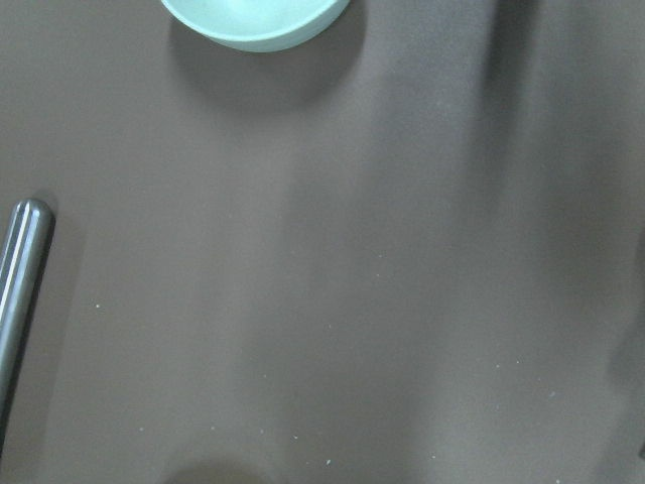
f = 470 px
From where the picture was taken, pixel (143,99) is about 32.4 centimetres away.
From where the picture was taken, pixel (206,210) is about 31.1 centimetres away.
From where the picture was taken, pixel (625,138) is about 27.0 centimetres away.
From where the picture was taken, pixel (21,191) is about 33.6 centimetres away.
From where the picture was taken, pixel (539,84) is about 28.0 centimetres away.
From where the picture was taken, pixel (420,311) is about 28.4 centimetres away.
